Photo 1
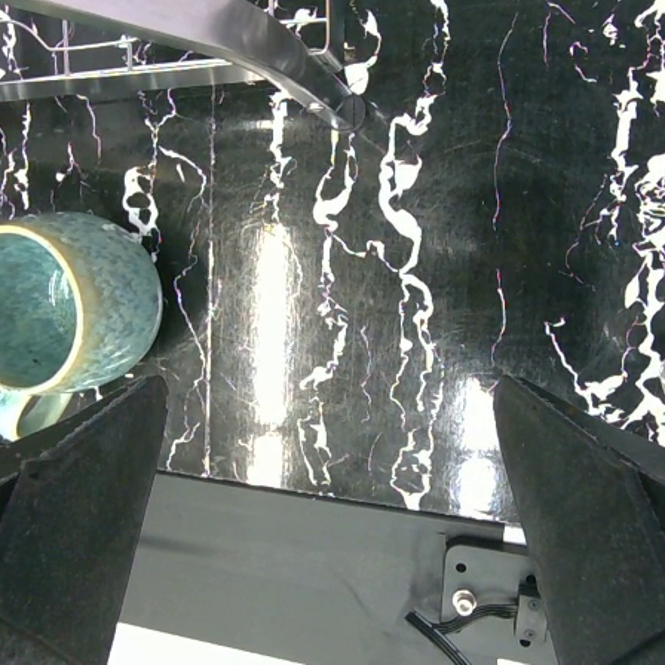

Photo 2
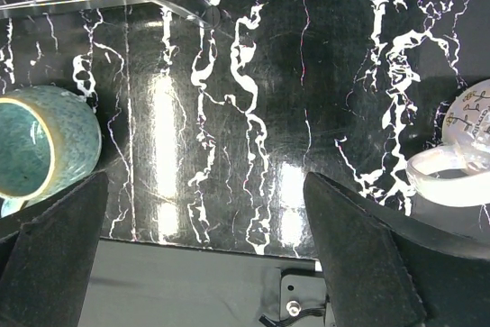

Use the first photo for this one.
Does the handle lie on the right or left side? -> left
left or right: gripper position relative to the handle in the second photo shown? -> left
